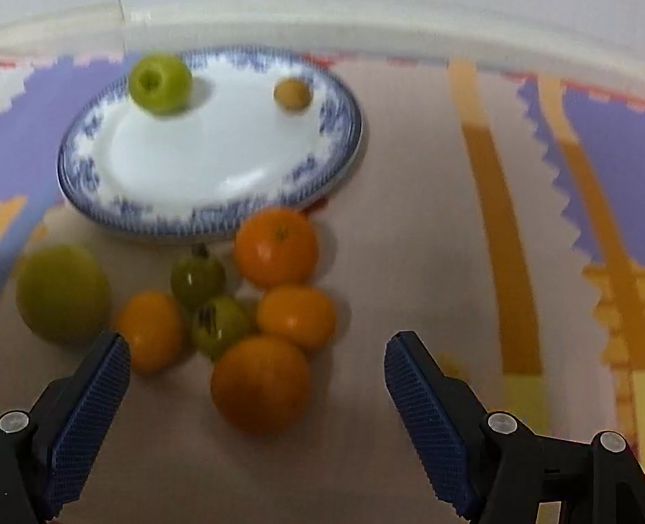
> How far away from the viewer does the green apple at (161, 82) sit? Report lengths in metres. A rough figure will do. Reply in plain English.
The estimated depth of the green apple at (161, 82) from the camera is 0.27 m.
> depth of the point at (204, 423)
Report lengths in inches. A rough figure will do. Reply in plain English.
From the lens, the point at (204, 423) is about 7 in away.
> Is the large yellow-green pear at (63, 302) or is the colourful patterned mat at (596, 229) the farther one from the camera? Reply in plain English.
Between the large yellow-green pear at (63, 302) and the colourful patterned mat at (596, 229), the more distant from the lens is the colourful patterned mat.
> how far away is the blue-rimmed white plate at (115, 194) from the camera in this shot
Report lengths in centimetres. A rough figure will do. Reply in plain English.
The range from the camera to the blue-rimmed white plate at (115, 194) is 24 cm.
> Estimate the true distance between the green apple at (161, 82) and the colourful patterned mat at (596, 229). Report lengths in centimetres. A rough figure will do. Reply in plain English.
The colourful patterned mat at (596, 229) lies at a distance from the green apple at (161, 82) of about 32 cm.
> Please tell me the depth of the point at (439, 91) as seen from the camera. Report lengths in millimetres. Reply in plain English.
The z-distance from the camera to the point at (439, 91) is 322 mm.
